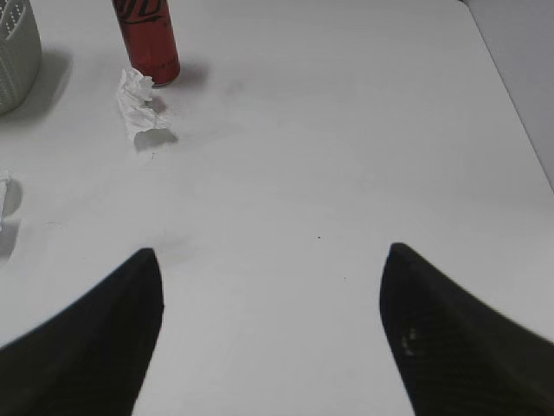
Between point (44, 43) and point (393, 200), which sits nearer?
point (393, 200)

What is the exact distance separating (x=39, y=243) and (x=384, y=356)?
1.063ft

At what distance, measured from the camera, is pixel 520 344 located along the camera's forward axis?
7.2cm

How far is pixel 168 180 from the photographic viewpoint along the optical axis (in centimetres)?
44.8

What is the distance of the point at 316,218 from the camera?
41.5cm

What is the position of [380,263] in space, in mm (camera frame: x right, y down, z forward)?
(91, 64, 383)

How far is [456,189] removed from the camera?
17.17 inches

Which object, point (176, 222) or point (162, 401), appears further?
point (176, 222)

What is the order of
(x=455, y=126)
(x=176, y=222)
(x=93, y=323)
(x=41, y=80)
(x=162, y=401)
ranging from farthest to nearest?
(x=41, y=80), (x=455, y=126), (x=176, y=222), (x=162, y=401), (x=93, y=323)

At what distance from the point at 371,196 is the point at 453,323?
357 mm

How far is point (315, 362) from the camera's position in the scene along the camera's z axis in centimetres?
32.9

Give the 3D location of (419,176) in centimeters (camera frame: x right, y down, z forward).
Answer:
(14.8, -1.7, 44.8)

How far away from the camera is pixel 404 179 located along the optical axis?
44.5 cm

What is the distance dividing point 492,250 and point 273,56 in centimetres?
36.9

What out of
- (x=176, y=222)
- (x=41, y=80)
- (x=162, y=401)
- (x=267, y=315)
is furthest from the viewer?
(x=41, y=80)

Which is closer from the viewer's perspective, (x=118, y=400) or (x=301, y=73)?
(x=118, y=400)

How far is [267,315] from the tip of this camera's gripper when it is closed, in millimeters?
245

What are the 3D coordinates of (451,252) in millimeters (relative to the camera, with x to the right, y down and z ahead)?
(157, 55, 390)

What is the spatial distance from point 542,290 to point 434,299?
34.2 cm

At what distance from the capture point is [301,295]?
0.364 m

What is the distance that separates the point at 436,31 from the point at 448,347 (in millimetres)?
632

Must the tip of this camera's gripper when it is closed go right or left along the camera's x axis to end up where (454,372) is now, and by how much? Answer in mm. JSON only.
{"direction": "right", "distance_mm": 34}

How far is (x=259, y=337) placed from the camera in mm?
342

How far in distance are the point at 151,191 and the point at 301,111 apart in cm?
20.1

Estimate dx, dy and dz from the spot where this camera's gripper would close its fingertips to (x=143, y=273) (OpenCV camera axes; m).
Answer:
(-0.032, -0.006, -0.017)

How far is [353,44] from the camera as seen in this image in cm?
60.3

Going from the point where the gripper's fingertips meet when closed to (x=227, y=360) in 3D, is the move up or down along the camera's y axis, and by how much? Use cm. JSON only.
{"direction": "down", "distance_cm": 10.5}
